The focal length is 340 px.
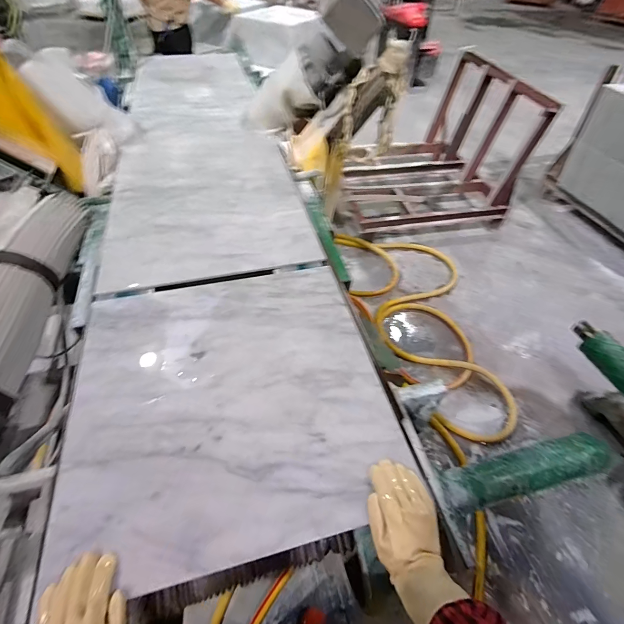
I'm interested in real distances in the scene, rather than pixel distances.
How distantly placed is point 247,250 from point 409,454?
67.9cm

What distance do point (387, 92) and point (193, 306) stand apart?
1.125 metres

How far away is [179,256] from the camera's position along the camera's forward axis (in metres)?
0.951

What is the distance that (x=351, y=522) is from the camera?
1.786 feet

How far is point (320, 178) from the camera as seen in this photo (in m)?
1.376

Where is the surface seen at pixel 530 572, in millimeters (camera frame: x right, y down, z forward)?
(718, 855, 1123)

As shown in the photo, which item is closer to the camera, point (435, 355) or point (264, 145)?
point (264, 145)

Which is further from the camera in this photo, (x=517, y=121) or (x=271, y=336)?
(x=517, y=121)

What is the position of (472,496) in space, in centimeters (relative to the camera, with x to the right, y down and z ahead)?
(31.4, 36.0, 67.1)

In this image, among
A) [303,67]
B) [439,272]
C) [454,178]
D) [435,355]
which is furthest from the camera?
[454,178]

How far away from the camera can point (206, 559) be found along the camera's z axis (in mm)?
506

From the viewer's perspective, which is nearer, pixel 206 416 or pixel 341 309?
pixel 206 416

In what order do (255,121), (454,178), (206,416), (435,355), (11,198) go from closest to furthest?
1. (206,416)
2. (11,198)
3. (255,121)
4. (435,355)
5. (454,178)

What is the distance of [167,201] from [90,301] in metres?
0.427

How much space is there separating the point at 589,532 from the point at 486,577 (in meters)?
0.428

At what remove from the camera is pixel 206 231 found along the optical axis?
101.7cm

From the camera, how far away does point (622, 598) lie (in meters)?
1.111

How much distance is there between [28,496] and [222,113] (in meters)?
1.554

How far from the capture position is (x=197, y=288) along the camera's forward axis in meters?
0.869

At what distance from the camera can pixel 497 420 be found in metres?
1.465

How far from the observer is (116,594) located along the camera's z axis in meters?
0.471

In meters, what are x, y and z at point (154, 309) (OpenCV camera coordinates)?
(-0.378, -0.006, 0.820)

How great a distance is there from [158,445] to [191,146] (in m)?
1.178
